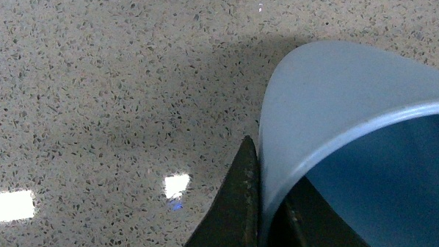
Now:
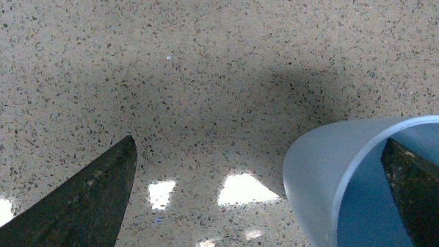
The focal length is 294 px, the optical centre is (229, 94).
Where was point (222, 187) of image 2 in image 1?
hidden
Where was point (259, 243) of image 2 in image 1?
hidden
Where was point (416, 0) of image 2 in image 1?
out of view
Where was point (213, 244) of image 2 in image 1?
hidden
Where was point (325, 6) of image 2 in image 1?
out of view
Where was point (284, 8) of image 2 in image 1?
out of view
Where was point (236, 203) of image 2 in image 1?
hidden
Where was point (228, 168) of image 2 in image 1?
hidden
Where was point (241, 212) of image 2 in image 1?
hidden
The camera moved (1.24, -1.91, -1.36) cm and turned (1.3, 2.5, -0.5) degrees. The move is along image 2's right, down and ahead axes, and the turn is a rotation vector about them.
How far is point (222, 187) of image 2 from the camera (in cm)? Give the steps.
In image 1: hidden, so can't triangulate
Estimated depth ~ 19.3 cm
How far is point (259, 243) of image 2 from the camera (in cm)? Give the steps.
In image 1: hidden, so can't triangulate
Estimated depth ~ 19.4 cm
